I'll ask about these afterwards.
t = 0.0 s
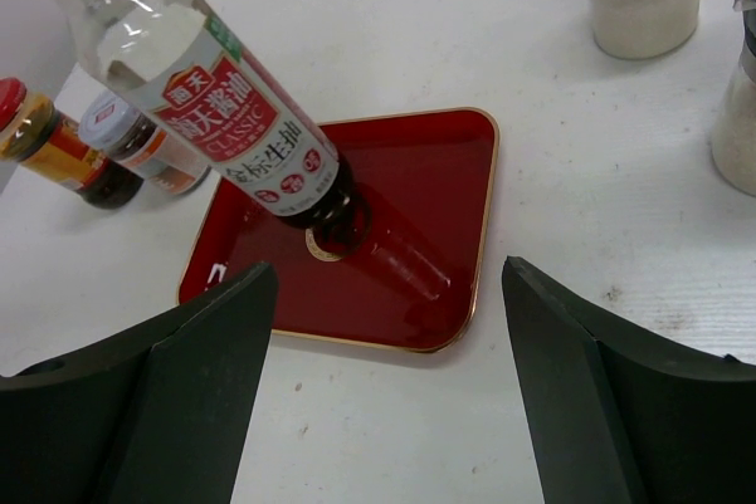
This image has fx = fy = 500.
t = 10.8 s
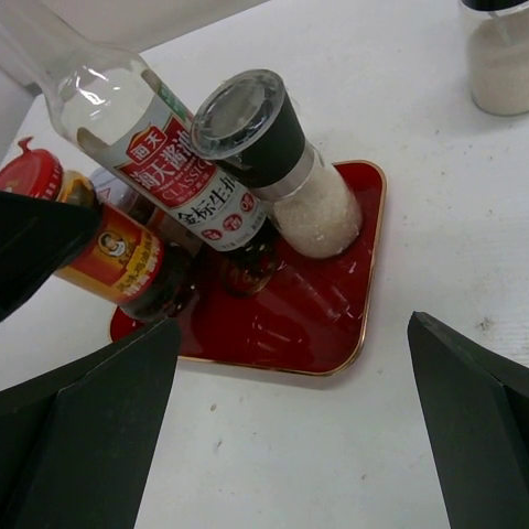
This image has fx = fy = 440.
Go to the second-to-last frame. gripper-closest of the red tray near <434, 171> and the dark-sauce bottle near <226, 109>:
The dark-sauce bottle
